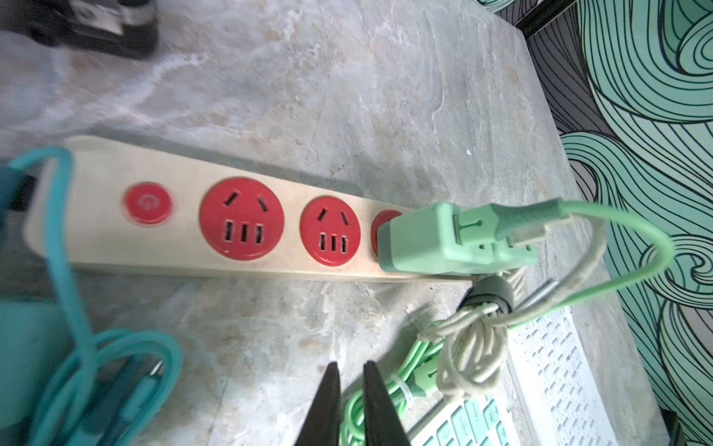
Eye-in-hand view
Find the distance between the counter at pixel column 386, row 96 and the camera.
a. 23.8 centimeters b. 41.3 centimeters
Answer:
a
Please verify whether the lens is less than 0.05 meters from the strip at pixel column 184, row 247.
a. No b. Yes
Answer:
a
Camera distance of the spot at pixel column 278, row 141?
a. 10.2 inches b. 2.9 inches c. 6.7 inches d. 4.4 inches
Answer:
c
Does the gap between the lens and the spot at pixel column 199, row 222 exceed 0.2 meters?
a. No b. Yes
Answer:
a
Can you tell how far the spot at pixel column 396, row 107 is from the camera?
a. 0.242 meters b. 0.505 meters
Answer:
a
